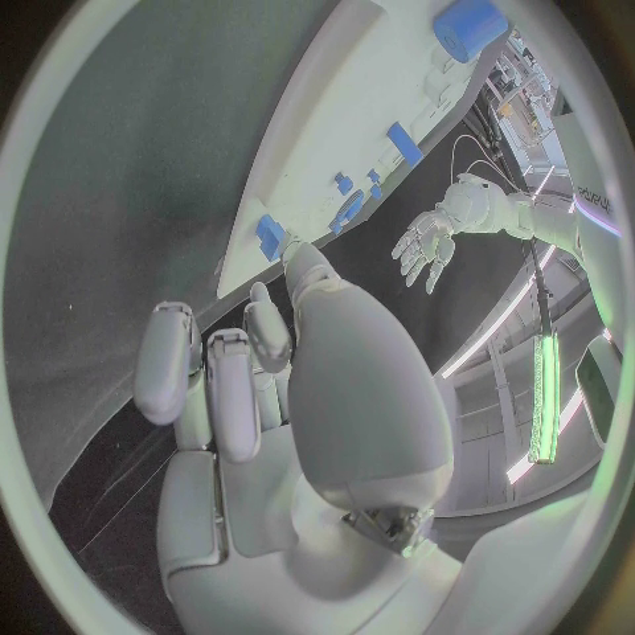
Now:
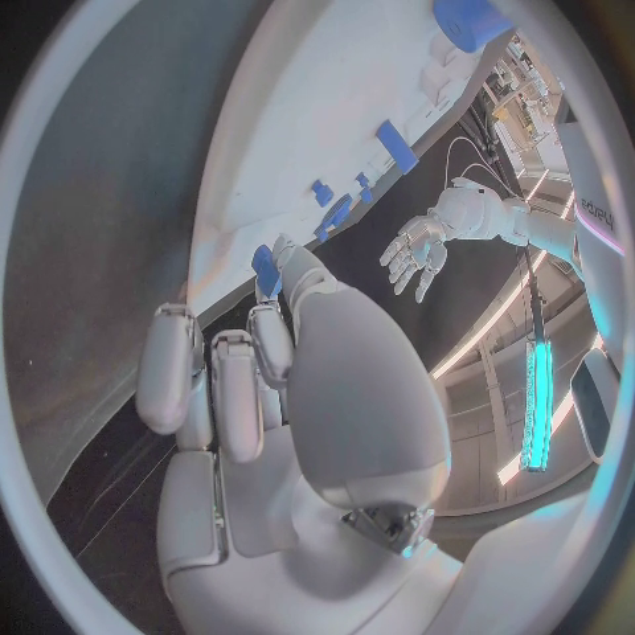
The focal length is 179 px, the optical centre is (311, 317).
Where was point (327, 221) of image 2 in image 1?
[341, 215]
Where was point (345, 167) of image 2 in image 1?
[361, 162]
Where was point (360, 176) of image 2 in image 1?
[371, 172]
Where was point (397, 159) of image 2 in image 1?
[406, 156]
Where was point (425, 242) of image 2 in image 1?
[433, 236]
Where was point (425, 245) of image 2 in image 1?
[433, 239]
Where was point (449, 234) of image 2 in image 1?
[456, 228]
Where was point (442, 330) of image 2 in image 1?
[451, 327]
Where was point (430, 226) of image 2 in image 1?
[438, 221]
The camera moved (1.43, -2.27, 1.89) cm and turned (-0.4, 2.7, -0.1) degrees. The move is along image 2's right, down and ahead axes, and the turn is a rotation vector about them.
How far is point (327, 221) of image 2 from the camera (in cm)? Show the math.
Match in image 1: (341, 215)
Lens distortion: too large to triangulate
Estimated depth: about 26.8 cm
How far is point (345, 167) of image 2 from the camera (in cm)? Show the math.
Match in image 1: (361, 162)
Lens distortion: too large to triangulate
Estimated depth: about 15.2 cm
